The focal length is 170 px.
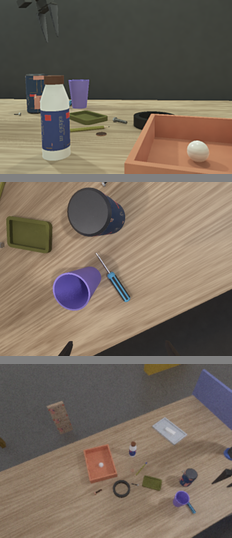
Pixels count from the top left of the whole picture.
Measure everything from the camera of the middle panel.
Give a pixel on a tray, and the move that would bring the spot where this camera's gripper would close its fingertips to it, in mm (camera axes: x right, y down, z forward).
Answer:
(29,234), offset (-205, -137, 269)

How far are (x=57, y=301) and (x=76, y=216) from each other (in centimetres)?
15.8

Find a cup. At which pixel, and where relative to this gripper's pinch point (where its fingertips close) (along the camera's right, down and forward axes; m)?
(75, 288), offset (-0.089, -0.015, 0.235)

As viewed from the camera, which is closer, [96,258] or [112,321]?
[96,258]

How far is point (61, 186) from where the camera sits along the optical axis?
1.168ft

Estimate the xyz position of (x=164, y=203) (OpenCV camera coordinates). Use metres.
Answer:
(0.092, -0.125, 0.320)

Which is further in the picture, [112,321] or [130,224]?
[112,321]

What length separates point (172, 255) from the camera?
33.8 centimetres

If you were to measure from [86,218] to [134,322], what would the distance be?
26.7 centimetres

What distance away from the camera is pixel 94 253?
1.229 ft

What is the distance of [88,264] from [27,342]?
0.304 m

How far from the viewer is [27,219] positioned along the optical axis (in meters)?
0.378

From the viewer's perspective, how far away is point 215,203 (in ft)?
0.987

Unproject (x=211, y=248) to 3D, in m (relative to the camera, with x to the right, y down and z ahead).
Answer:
(0.184, -0.039, 0.320)

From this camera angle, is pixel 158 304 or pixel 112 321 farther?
pixel 112 321

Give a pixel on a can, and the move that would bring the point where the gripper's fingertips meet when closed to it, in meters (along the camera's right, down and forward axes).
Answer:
[94,213], offset (-0.031, -0.133, 0.104)

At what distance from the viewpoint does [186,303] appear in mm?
355

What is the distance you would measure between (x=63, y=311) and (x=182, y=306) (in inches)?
11.35

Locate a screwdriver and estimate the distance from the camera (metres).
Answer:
(116, 283), 0.360 metres

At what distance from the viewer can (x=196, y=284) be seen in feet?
1.120

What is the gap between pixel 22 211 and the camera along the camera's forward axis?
389 mm
